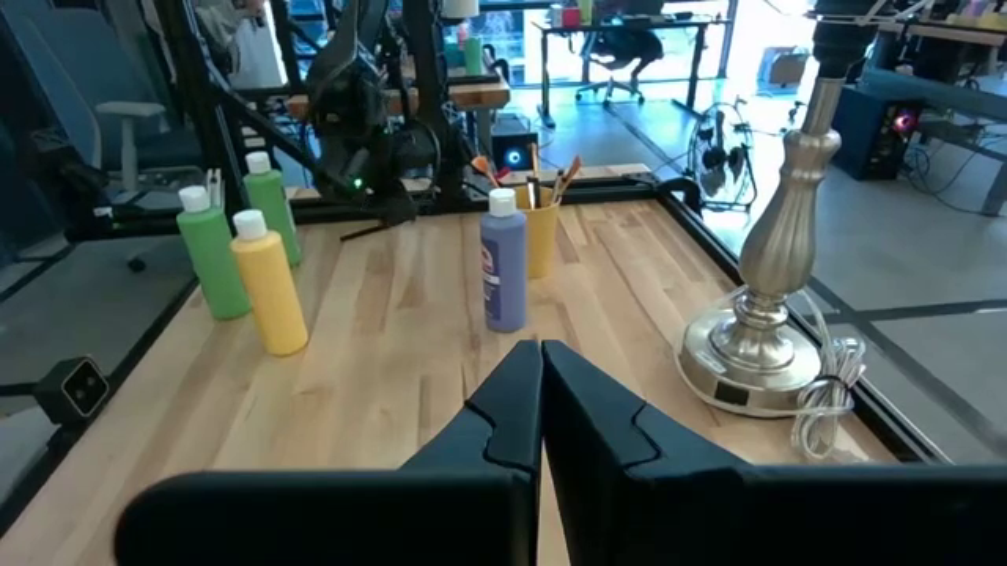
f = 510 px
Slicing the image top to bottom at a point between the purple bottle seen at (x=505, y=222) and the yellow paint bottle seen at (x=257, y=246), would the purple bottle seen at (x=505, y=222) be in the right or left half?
Right.
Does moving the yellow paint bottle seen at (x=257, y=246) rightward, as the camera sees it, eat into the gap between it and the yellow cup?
Yes.
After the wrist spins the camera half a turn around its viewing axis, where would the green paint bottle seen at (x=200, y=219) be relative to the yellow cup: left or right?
Right.
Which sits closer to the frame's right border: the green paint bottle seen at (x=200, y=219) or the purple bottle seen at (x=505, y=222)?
The purple bottle.
